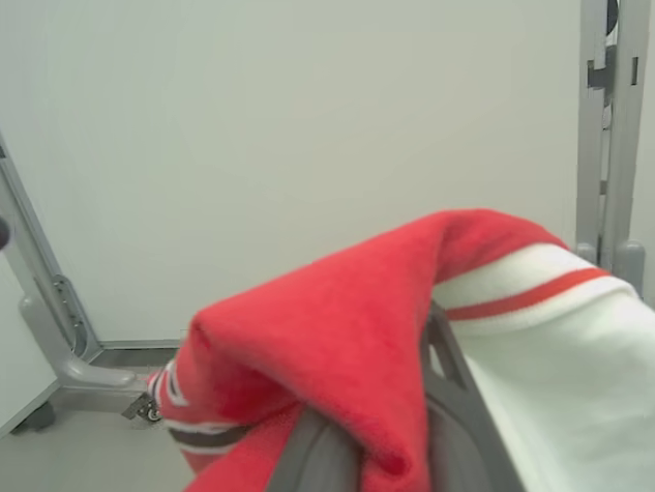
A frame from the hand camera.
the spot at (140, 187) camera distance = 90.4 centimetres.
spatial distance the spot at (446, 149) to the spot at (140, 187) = 52.2 centimetres.
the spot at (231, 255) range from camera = 91.2 centimetres.
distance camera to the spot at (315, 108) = 76.7 centimetres.
